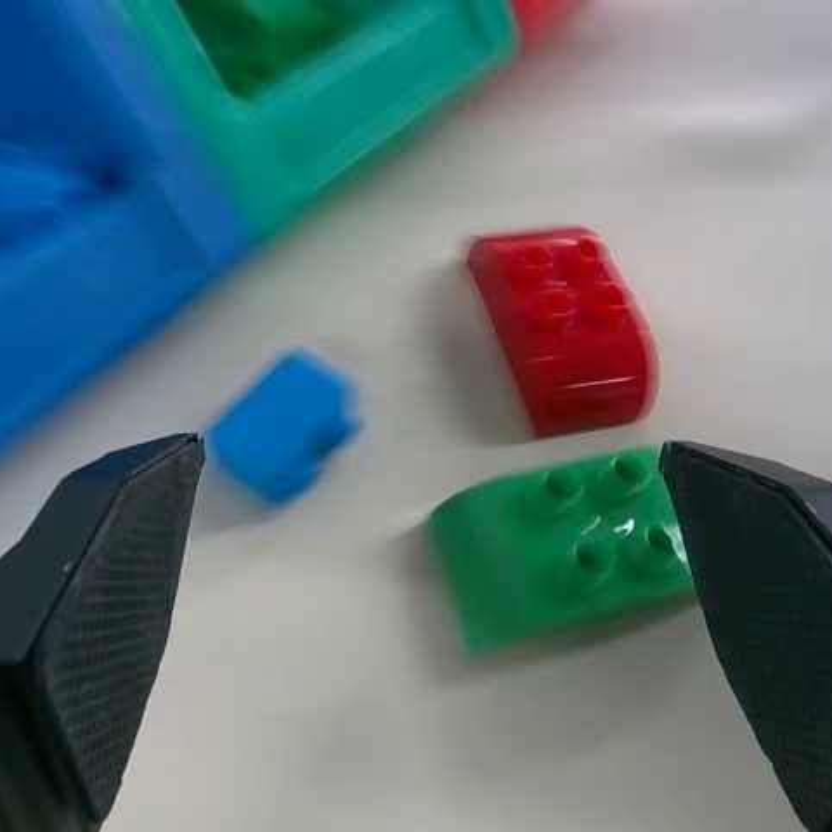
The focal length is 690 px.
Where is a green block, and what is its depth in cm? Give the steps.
Position in the image: (565, 545)
Endpoints: (540, 471), (579, 623)
Span in the image = √((579 - 540)² + (623 - 471)²) = 157 px
Real span ≈ 3.1 cm
Distance from the camera = focal length · real span / span in the image = 690 · 3.1 / 157 = 13.6 cm
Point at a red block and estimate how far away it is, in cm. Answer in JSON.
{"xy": [565, 316], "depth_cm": 17.0}
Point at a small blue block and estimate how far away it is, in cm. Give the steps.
Position in the image: (276, 437)
Endpoints: (237, 479), (340, 376)
Span in the image = √((340 - 237)² + (479 - 376)²) = 146 px
Real span ≈ 3.4 cm
Distance from the camera = focal length · real span / span in the image = 690 · 3.4 / 146 = 16.1 cm
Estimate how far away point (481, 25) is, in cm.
20.8
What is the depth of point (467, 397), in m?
0.175
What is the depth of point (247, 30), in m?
0.214
